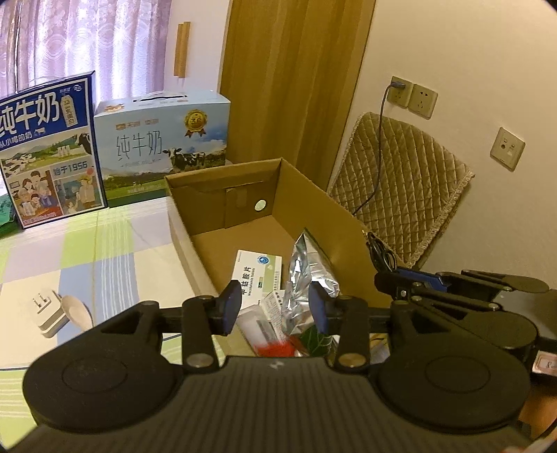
**Question:** From the camera, how far is the spot at (444, 213)?
(1) 60 centimeters
(2) 102 centimeters
**Answer:** 1

**Question:** The spot at (368, 320) or the spot at (154, 148): which one is nearer the camera?
(1) the spot at (154, 148)
(2) the spot at (368, 320)
**Answer:** 2

**Question:** Estimate, in the real 3D scene, the distance from the spot at (154, 228) to the spot at (220, 208).
(1) 3 centimeters
(2) 6 centimeters
(3) 30 centimeters
(4) 14 centimeters
**Answer:** 4

